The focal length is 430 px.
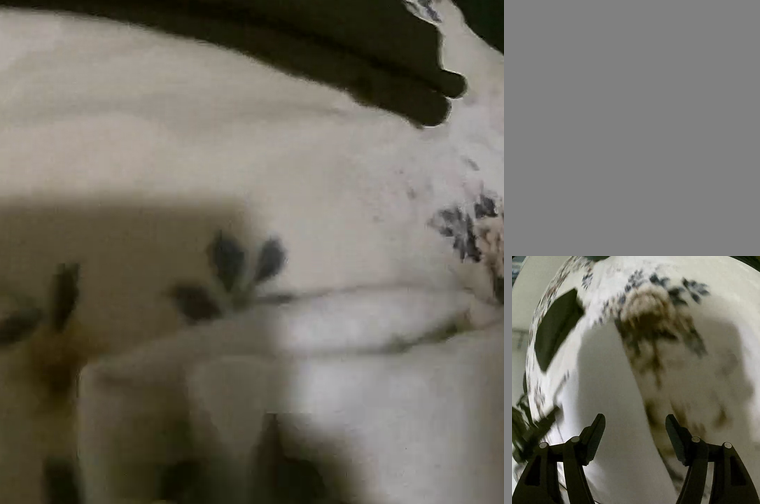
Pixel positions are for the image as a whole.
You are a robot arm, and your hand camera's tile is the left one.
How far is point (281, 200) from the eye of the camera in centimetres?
21.0

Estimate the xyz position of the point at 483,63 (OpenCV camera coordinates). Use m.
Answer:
(0.254, -0.218, 0.394)

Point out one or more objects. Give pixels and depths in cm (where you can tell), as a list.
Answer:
- white cloth (407, 410)
- cream blanket (93, 137): 17.8 cm

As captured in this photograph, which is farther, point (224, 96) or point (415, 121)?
point (415, 121)

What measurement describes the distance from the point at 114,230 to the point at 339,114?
0.159 m

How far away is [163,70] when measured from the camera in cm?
20.7

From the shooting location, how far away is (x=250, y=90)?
22.8cm

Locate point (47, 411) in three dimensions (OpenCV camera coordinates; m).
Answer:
(-0.073, 0.055, 0.133)

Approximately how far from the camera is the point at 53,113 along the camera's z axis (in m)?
0.173

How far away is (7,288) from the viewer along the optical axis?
5.57 inches

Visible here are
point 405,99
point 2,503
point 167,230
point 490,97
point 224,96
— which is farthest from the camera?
point 490,97

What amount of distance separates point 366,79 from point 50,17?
0.641 feet

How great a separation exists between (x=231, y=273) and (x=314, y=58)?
154mm

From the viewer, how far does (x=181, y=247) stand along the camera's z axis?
0.586 feet

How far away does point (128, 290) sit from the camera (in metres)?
0.163

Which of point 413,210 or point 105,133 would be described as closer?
point 105,133

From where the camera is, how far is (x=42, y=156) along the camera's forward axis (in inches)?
6.48

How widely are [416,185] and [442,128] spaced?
81mm
